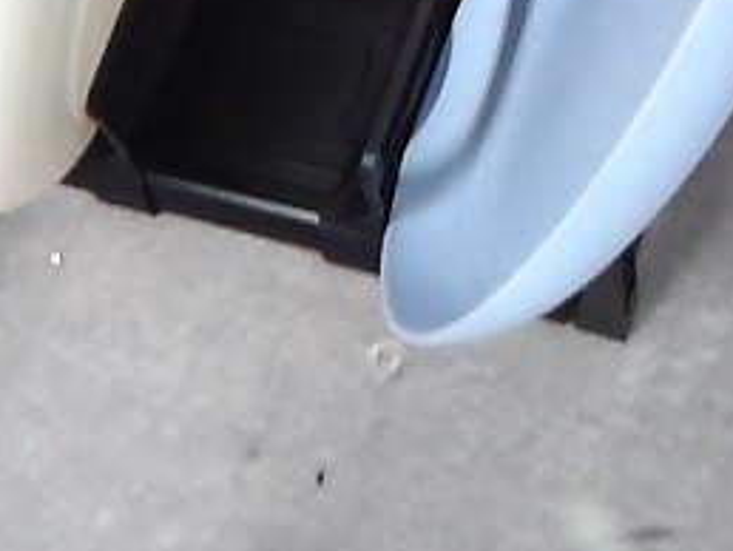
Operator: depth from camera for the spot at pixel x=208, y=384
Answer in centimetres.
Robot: 43.0 centimetres
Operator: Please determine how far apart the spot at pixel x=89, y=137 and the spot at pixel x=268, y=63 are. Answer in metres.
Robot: 0.084 metres
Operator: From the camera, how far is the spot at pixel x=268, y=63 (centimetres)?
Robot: 45.4 centimetres
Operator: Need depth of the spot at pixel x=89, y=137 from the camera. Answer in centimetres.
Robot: 39.6 centimetres
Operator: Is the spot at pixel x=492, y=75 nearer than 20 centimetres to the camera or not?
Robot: no
